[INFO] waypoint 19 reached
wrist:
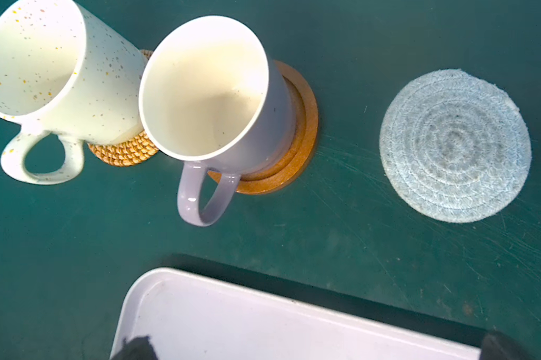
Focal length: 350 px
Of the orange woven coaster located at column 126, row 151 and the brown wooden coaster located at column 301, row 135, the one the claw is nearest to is the brown wooden coaster.
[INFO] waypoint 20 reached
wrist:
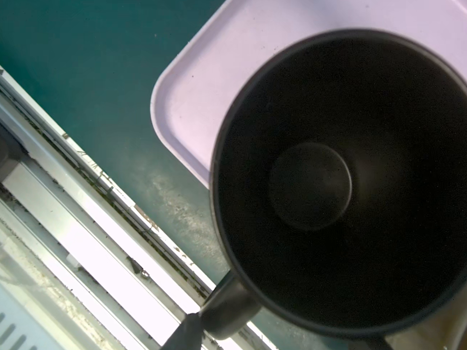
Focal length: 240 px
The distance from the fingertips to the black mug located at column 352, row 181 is 9.8 centimetres.
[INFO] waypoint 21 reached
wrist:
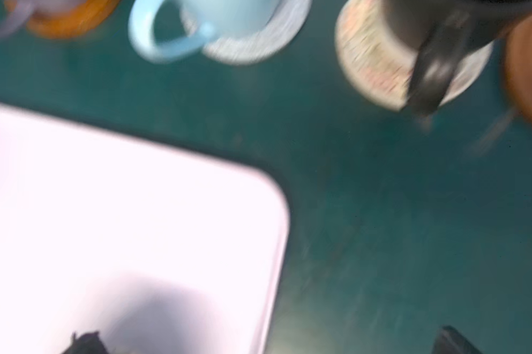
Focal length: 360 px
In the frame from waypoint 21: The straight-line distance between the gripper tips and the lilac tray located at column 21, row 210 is 26.1 centimetres.
